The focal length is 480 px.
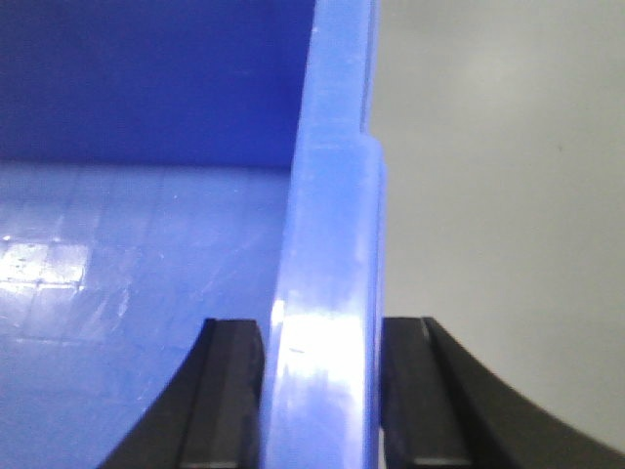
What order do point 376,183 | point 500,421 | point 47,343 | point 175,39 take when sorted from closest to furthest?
point 500,421
point 376,183
point 175,39
point 47,343

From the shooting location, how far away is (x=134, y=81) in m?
0.24

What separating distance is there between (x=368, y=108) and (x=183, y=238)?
0.645 ft

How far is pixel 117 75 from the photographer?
23.6cm

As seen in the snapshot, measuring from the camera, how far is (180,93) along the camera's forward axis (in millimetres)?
241

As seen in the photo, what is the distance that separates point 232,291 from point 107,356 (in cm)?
7.6

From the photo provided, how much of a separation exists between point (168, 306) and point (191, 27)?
154mm

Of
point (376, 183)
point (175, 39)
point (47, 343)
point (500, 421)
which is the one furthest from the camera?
point (47, 343)

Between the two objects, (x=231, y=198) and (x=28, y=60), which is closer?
(x=28, y=60)

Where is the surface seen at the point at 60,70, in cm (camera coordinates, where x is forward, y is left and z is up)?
(23.3, 12.1, 7.1)

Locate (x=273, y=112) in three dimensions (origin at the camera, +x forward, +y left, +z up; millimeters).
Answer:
(257, 20, 57)

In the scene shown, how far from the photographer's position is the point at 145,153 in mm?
303

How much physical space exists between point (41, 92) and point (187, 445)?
24.2 centimetres

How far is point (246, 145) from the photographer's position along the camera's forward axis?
0.928ft

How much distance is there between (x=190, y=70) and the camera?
222mm

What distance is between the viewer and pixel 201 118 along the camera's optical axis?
0.26 m

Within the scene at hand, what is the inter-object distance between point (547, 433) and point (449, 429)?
1.6 cm

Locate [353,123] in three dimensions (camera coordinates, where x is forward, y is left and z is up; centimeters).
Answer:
(11.8, -1.0, 2.3)

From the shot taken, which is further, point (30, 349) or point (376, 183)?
point (30, 349)

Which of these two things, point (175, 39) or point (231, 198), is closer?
point (175, 39)

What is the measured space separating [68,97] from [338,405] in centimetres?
23.7

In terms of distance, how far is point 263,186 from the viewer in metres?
0.31

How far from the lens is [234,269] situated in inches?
11.26
